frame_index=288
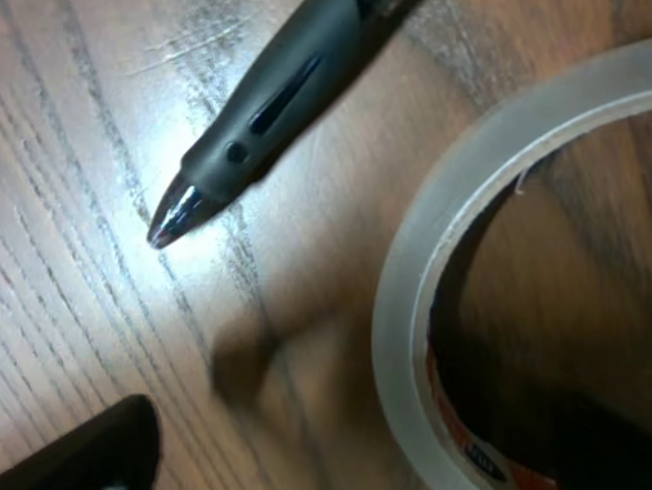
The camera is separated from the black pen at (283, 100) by 7.7 cm.
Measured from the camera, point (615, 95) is 7.0 cm away.
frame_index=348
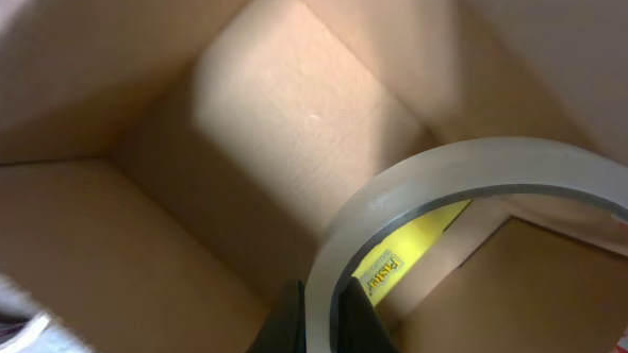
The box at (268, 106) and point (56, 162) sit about 9.6 cm from each other.
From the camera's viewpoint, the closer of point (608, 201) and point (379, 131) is point (608, 201).
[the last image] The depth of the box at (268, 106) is 17.8 cm.
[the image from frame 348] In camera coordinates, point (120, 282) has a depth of 12.5 cm.
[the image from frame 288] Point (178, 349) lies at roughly 10.8 cm from the camera.
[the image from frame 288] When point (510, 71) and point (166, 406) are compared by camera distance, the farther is point (166, 406).
